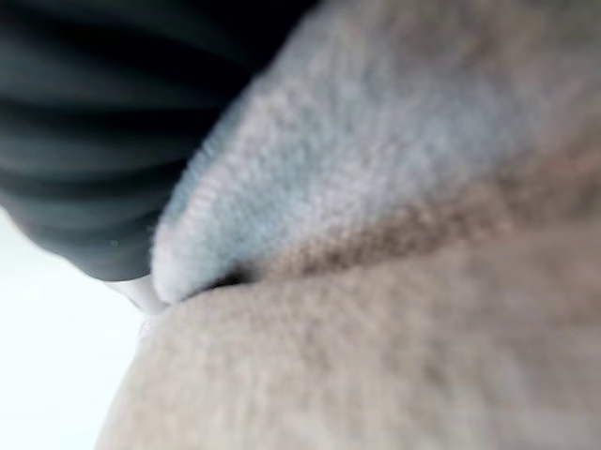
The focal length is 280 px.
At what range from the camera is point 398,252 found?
0.138 ft

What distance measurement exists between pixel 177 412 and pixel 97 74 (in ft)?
0.177

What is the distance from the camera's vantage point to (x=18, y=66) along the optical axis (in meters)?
0.038

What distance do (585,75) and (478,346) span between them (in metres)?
0.044

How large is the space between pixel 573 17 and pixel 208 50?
0.056 m

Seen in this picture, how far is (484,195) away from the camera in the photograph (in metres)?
0.036

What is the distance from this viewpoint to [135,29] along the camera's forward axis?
0.039 metres

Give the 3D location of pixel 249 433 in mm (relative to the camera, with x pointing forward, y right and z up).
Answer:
(40, -6, -28)

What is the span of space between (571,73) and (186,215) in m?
0.072

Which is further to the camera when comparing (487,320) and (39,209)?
(39,209)

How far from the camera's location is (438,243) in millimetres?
39

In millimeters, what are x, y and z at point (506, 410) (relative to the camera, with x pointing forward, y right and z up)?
(30, 22, -18)

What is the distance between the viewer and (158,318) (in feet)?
0.215

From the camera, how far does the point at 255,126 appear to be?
0.046 m

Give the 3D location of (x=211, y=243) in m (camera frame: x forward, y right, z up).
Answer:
(0.058, -0.017, -0.001)

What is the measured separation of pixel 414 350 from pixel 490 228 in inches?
0.72

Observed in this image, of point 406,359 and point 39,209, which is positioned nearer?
point 406,359

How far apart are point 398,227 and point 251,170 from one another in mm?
26

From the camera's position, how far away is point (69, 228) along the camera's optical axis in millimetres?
75

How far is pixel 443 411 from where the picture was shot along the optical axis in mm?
31
